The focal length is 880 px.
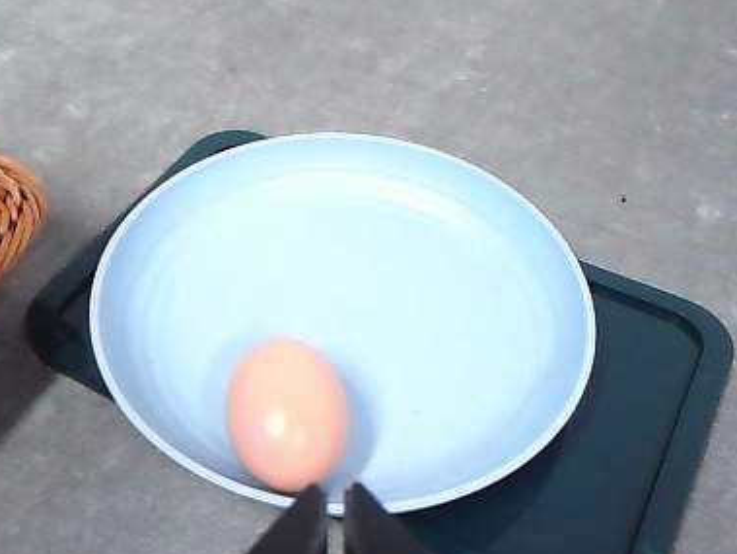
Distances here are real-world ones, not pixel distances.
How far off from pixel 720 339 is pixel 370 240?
0.16 m

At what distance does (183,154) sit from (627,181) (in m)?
0.23

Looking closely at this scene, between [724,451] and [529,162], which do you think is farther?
[529,162]

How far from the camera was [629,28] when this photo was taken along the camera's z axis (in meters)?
0.56

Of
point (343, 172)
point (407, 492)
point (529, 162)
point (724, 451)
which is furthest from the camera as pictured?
point (529, 162)

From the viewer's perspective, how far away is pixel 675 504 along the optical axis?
12.80 inches

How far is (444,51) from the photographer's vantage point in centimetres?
52.8

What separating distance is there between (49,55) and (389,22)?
0.664ft

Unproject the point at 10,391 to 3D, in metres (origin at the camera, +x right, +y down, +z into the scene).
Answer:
(-0.143, 0.046, 0.346)

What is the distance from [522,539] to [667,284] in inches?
6.12

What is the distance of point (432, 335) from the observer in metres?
0.37

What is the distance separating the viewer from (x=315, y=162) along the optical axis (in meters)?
0.42

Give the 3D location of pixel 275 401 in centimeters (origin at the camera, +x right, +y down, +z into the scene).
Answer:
(-3.2, 4.2, 29.7)

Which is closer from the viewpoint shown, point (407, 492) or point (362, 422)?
point (407, 492)

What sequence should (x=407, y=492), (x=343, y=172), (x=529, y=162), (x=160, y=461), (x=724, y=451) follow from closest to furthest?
(x=407, y=492), (x=160, y=461), (x=724, y=451), (x=343, y=172), (x=529, y=162)

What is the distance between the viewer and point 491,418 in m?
0.34

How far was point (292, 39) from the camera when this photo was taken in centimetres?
52.8

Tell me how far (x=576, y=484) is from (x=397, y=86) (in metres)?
0.26

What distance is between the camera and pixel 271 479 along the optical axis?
0.957ft

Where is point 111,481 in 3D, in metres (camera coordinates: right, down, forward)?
(-0.096, 0.076, 0.322)

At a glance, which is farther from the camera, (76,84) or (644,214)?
(76,84)

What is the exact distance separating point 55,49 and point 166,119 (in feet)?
0.30

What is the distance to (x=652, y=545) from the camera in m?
0.31
